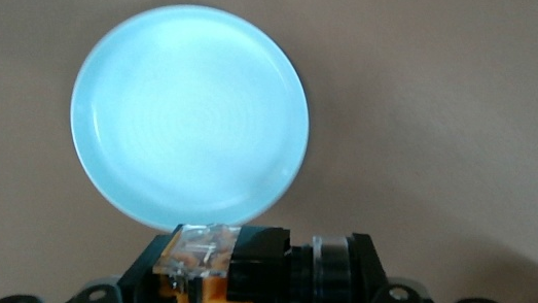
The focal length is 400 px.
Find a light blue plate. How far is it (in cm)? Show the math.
Pixel: (190, 109)
Edge pixels: (71, 126), (306, 105)
Size in pixels = √((306 - 71)² + (126 - 105)²) = 236 px
True size ≈ 18.3 cm
Depth = focal length × true size / size in pixels = 400 × 18.3 / 236 = 31.0 cm
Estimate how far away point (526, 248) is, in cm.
39.9
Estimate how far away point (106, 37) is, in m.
0.292
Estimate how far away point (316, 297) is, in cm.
12.4
